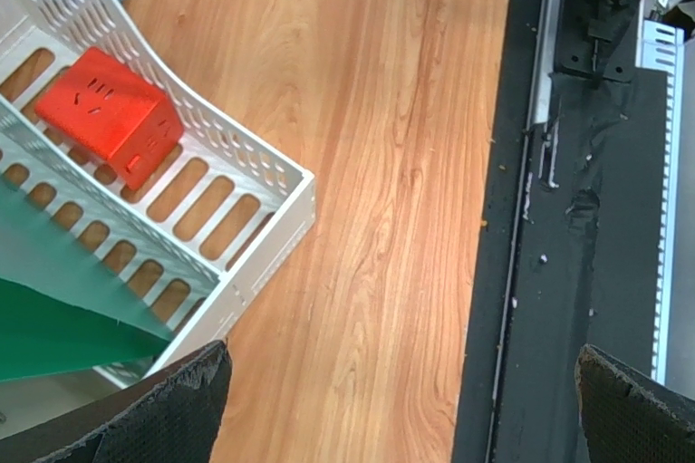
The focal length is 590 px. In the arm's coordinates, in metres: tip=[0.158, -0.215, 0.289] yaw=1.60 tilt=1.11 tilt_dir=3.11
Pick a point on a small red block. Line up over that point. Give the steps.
Small red block: pixel (112, 112)
Where the gripper would land: (357, 403)
Offset right in the image ≈ -0.164 m
Offset up in the image ≈ 0.177 m
Image right, in the arm's axes = (cos(yaw), sin(yaw)) = (cos(1.60), sin(1.60)) = (-0.029, 1.000)
Image up, in the arm's axes = (-sin(yaw), cos(yaw)) = (-1.000, -0.029)
Move = offset right · image right + offset up · image up = -0.164 · (-0.029, 1.000) + 0.177 · (-1.000, -0.029) = (-0.172, -0.169) m
Target = tip + move = (0.158, -0.215) + (-0.172, -0.169) = (-0.014, -0.384) m
Distance to move = √((-0.172)² + (-0.169)²) = 0.241 m
Lined up already (within 0.02 m)? 0.241 ≥ 0.02, so no
